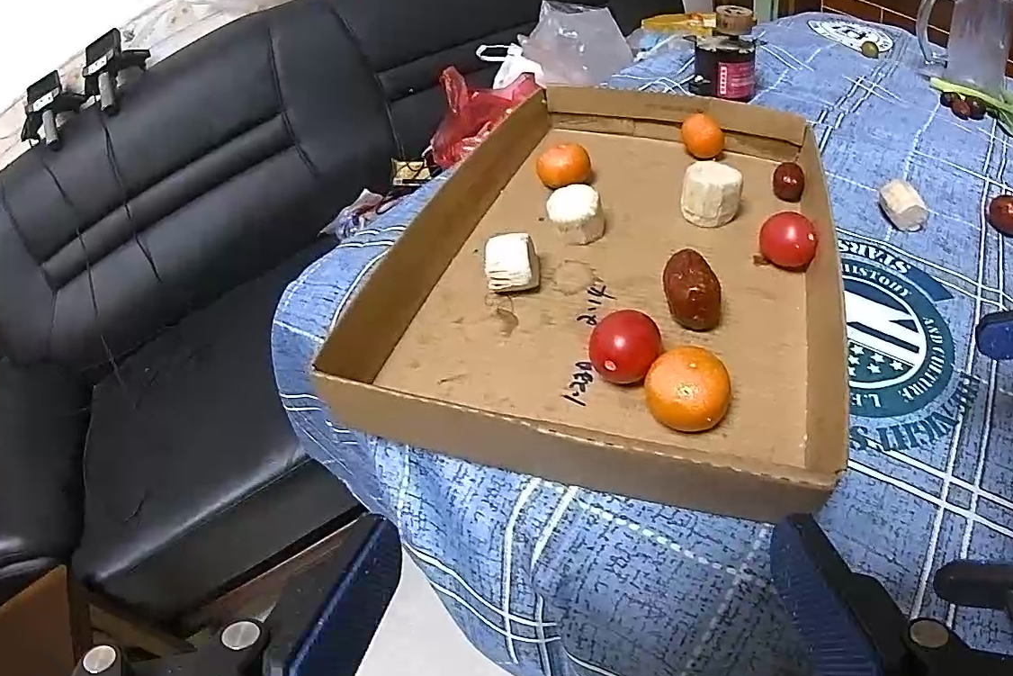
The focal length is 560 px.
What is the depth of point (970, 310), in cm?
26.6
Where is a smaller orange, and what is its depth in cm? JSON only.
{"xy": [689, 383], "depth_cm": 20.3}
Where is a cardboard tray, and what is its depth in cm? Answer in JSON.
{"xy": [449, 367], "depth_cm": 24.7}
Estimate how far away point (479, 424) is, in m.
0.189
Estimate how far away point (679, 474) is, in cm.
17.6
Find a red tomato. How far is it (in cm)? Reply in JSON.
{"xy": [623, 347], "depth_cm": 21.7}
